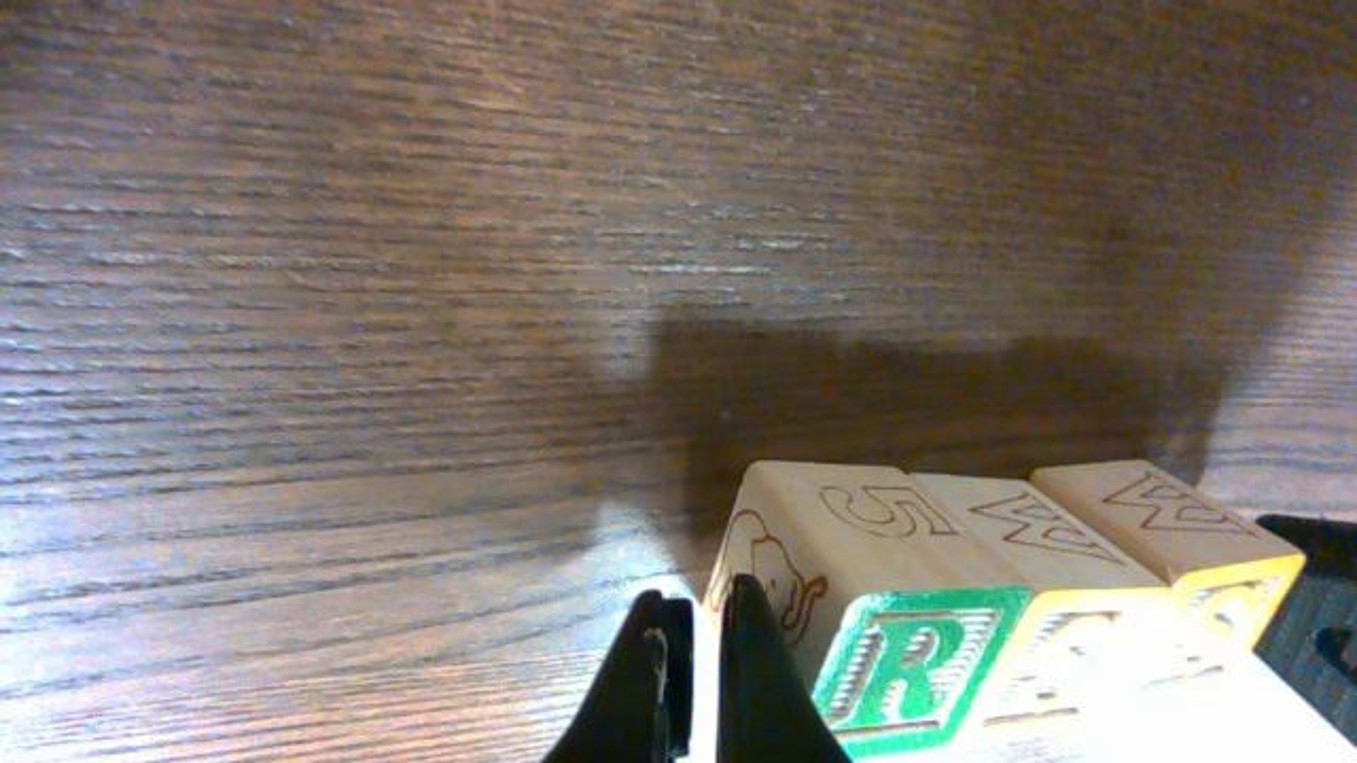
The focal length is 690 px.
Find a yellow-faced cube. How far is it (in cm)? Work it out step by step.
Pixel: (1099, 611)
Edges: (1033, 489), (1078, 715)
Size in the image = √((1078 - 1033)² + (715 - 489)²) = 230 px
True size ≈ 3.6 cm
Depth = focal length · true size / size in the image = 690 · 3.6 / 230 = 10.8 cm
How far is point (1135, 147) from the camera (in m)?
0.11
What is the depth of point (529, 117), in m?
0.08
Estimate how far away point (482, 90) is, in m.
0.07
